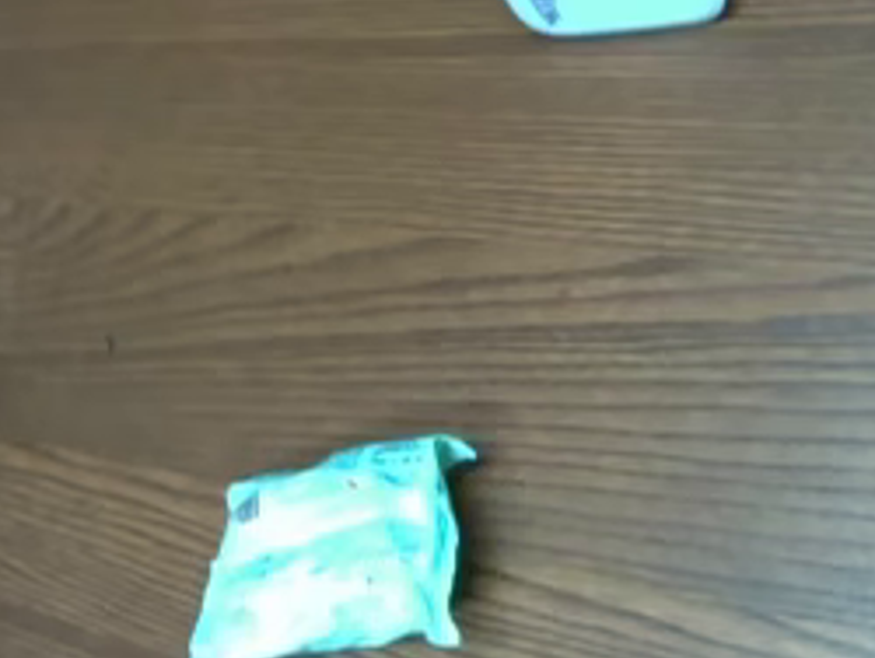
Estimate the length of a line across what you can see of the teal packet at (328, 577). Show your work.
Physical size: about 6.9 cm
Edges: (313, 466), (339, 650)
Apparent size = sqrt((339 - 313)^2 + (650 - 466)^2) = 186 px
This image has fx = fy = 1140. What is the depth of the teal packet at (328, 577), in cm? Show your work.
Distance = focal length * physical size / apparent size = 1140 * 6.9 / 186 = 42.3 cm
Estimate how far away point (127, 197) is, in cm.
55.8
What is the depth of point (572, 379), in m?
0.43
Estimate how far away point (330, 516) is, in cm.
42.3
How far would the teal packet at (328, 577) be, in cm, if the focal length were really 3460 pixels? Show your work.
Distance = focal length * physical size / apparent size = 3460 * 6.9 / 186 = 128.4 cm
